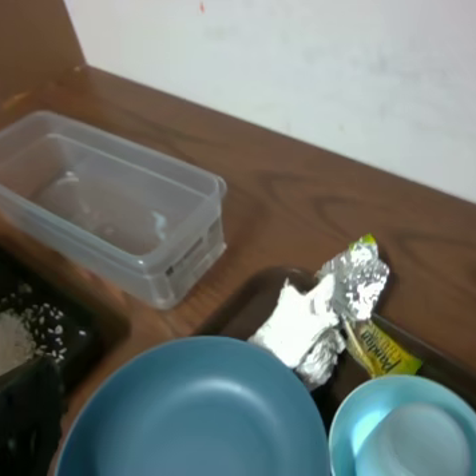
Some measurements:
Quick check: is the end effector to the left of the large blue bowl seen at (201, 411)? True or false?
false

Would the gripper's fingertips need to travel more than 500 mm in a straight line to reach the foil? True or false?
false

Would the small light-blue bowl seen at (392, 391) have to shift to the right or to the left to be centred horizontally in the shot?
left

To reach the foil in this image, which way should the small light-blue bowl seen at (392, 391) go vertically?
up

